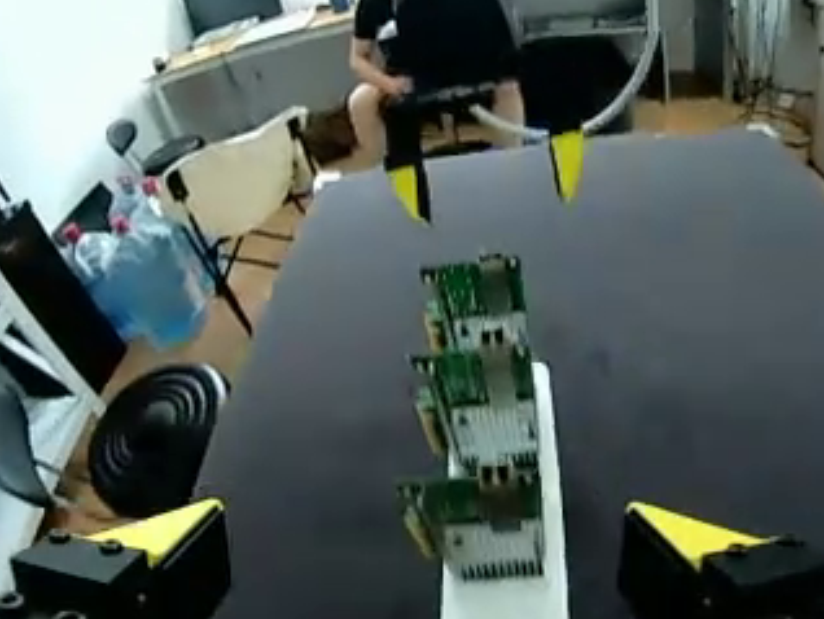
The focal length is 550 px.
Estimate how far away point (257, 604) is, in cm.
33.9
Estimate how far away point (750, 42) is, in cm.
208.8
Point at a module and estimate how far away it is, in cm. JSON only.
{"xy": [475, 519], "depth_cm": 24.1}
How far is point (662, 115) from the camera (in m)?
2.432
